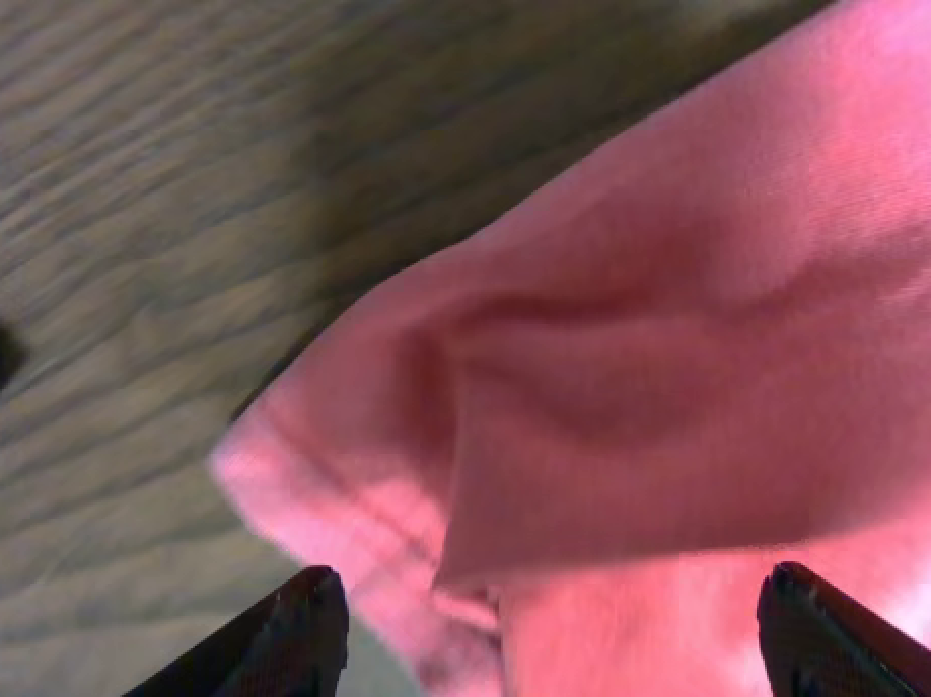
In the gripper's camera frame, the direction toward the fabric at x=808, y=345 is up.
Counting only the direction the gripper points, the fabric at x=808, y=345 is ahead of the jaw tips by 1.3 in.
Lining my fingers up with the fabric at x=808, y=345 takes a sideways move of 1.7 in right.
